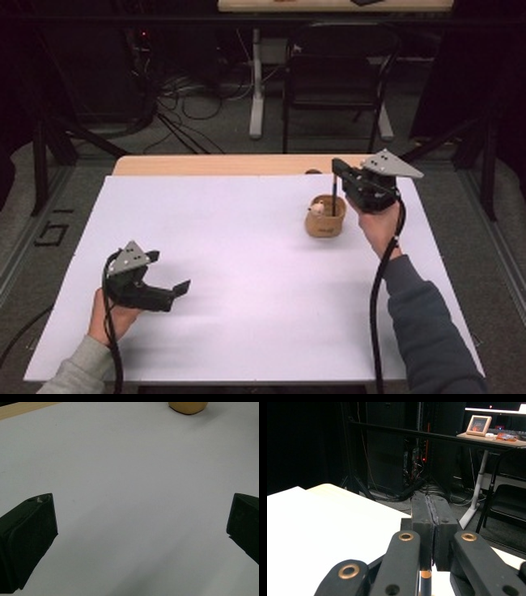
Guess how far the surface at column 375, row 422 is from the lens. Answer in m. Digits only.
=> 1.478
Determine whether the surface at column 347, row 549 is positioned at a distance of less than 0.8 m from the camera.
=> yes
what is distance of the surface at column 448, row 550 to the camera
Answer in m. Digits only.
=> 0.078
